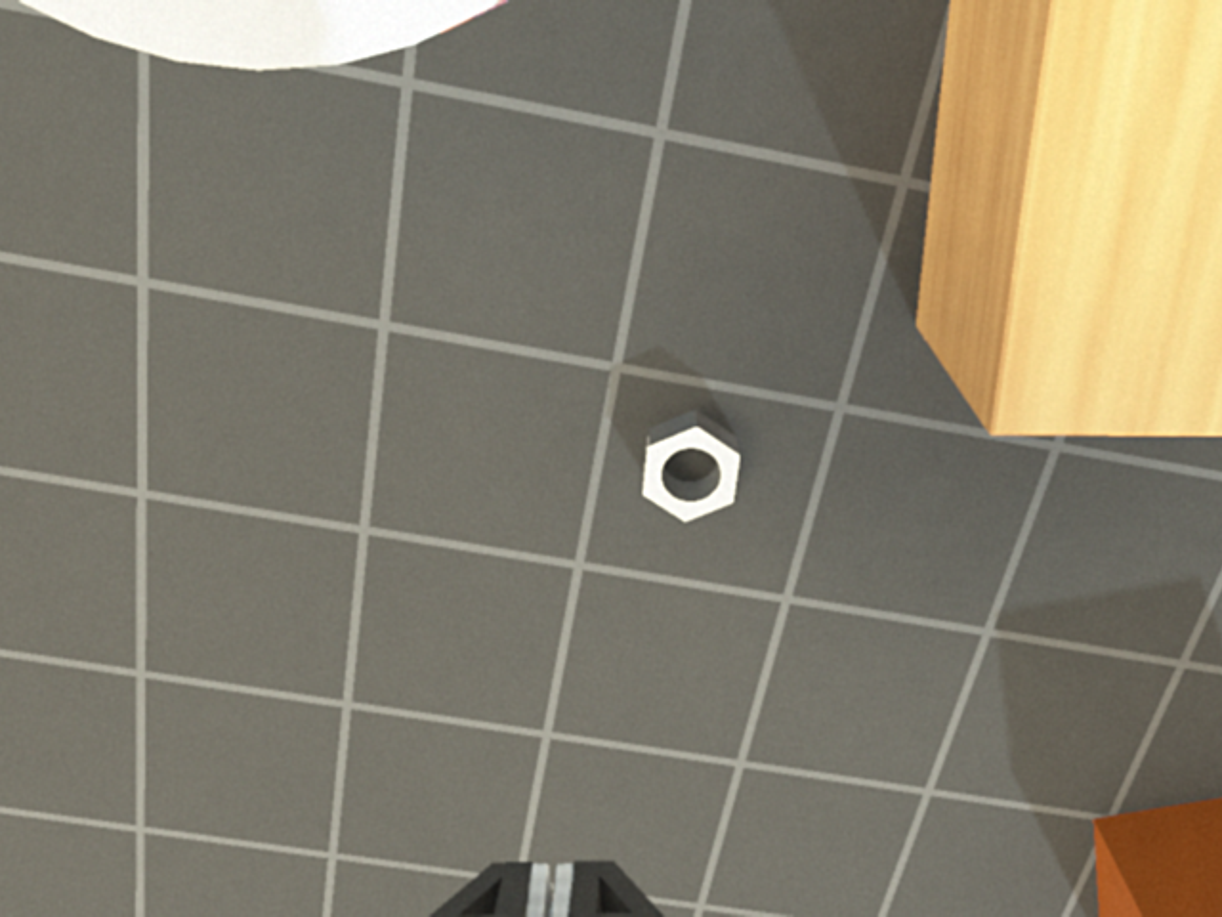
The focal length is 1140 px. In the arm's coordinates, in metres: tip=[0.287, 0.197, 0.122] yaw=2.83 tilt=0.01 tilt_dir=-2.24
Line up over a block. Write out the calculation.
Block: at (1112, 205)
Where the gripper would land: (594, 494)
Gap right in the picture ≈ 0.069 m
Gap up in the picture ≈ 0.063 m
Picture right, in the arm's axes = (cos(yaw), sin(yaw)) = (cos(2.83), sin(2.83)) = (-0.952, 0.307)
Picture up, in the arm's axes = (-sin(yaw), cos(yaw)) = (-0.307, -0.952)
Move = gap right × picture right + gap up × picture up = 0.069 × (-0.952, 0.307) + 0.063 × (-0.307, -0.952) = (-0.085, -0.039) m
New position = tip + move = (0.287, 0.197) + (-0.085, -0.039) = (0.202, 0.158) m
Length of the move = √((-0.085)² + (-0.039)²) = 0.094 m
Lined up before the move (within 0.02 m)? 0.094 ≥ 0.02, so no
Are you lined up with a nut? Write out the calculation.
Nut: at (703, 490)
Where the gripper would land: (594, 494)
Gap right in the picture ≈ 0.020 m
Gap up in the picture ≈ 0.002 m
Picture right, in the arm's axes = (cos(yaw), sin(yaw)) = (cos(2.83), sin(2.83)) = (-0.952, 0.307)
Picture up, in the arm's axes = (-sin(yaw), cos(yaw)) = (-0.307, -0.952)
Move = gap right × picture right + gap up × picture up = 0.020 × (-0.952, 0.307) + 0.002 × (-0.307, -0.952) = (-0.020, 0.004) m
New position = tip + move = (0.287, 0.197) + (-0.020, 0.004) = (0.267, 0.201) m
Length of the move = √((-0.020)² + 0.004²) = 0.02040 m
Lined up (within 0.02 m)? 0.02040 ≥ 0.02, so no
